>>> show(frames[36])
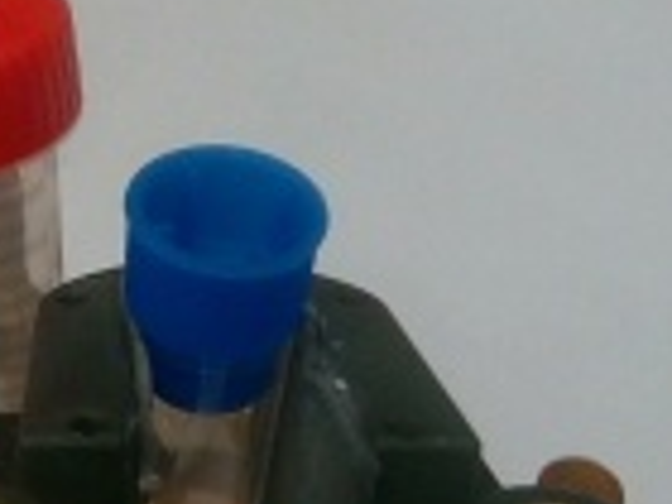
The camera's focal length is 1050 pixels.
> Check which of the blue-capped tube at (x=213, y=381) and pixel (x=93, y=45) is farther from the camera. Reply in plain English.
Pixel (x=93, y=45) is farther.
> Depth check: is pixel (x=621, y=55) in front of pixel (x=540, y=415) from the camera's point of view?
no
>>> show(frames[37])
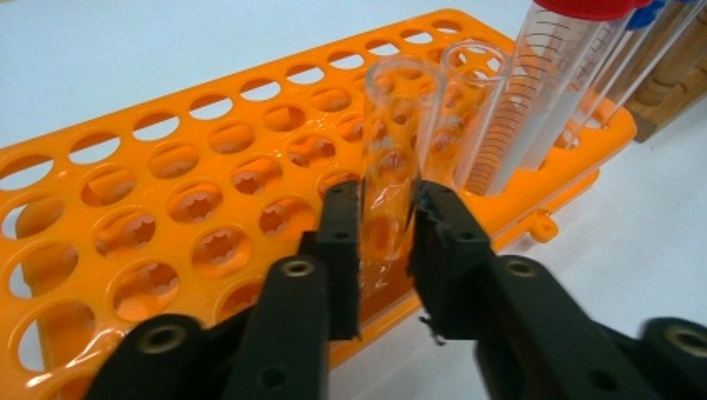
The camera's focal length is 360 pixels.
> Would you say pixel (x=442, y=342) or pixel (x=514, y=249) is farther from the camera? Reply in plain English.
It would be pixel (x=514, y=249).
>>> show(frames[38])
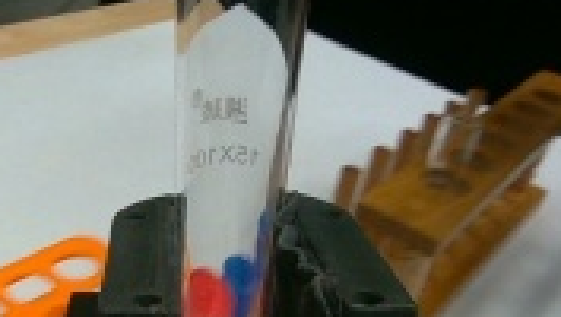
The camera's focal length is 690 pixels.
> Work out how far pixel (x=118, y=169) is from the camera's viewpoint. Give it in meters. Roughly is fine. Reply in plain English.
Depth: 0.41 m.
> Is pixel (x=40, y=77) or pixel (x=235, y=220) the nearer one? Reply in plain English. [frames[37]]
Pixel (x=235, y=220) is closest.
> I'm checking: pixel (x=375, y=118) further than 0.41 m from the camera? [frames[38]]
yes
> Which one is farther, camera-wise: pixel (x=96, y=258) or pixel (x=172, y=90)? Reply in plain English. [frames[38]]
Pixel (x=172, y=90) is deeper.
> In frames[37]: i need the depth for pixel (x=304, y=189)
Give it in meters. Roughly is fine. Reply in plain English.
The camera is 0.13 m from pixel (x=304, y=189).
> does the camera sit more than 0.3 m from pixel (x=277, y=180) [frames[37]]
no
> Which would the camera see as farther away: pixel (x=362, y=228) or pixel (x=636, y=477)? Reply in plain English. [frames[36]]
The more distant is pixel (x=362, y=228).
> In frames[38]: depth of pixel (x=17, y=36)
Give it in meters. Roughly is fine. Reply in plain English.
Roughly 0.60 m from the viewpoint.
